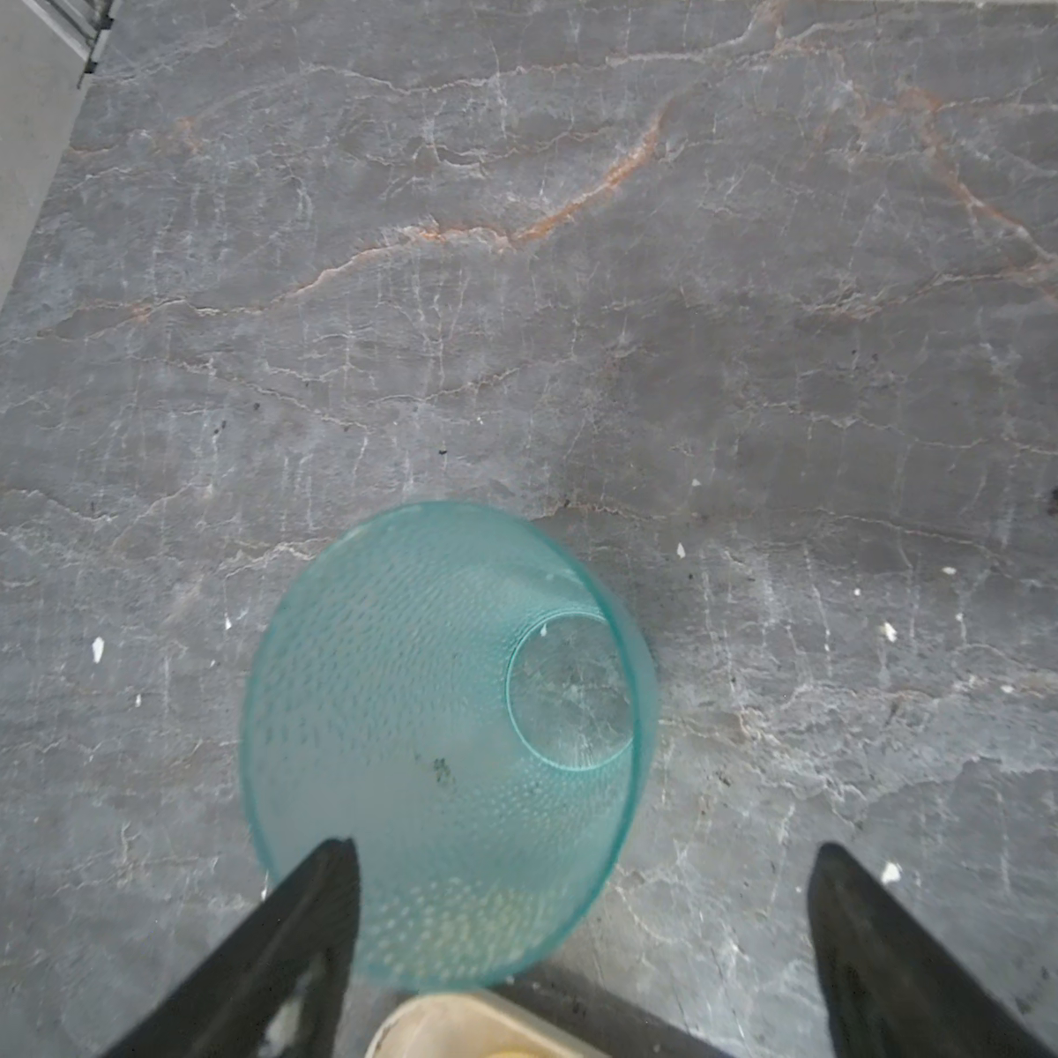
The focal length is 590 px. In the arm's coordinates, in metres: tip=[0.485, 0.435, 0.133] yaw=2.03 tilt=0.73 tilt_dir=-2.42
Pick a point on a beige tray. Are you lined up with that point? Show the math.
Beige tray: at (457, 1023)
Going straight down, the gripper lands at: (666, 770)
Error right in the image ≈ -0.073 m
Error up in the image ≈ -0.079 m
Image right, in the arm's axes = (cos(yaw), sin(yaw)) = (cos(2.03), sin(2.03)) = (-0.443, 0.896)
Image up, in the arm's axes = (-sin(yaw), cos(yaw)) = (-0.896, -0.443)
Move = error right · image right + error up · image up = -0.073 · (-0.443, 0.896) + (-0.079) · (-0.896, -0.443) = (0.103, -0.030) m
Target = tip + move = (0.485, 0.435) + (0.103, -0.030) = (0.588, 0.405) m
Distance to move = √(0.103² + (-0.030)²) = 0.107 m
Lined up (within 0.02 m)? 0.107 ≥ 0.02, so no
